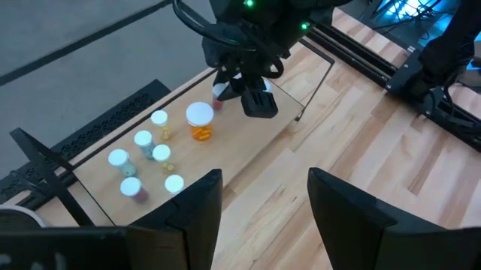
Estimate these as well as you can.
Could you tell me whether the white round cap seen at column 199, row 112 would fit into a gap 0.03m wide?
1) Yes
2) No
2
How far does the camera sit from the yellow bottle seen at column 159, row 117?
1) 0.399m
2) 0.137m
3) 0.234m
1
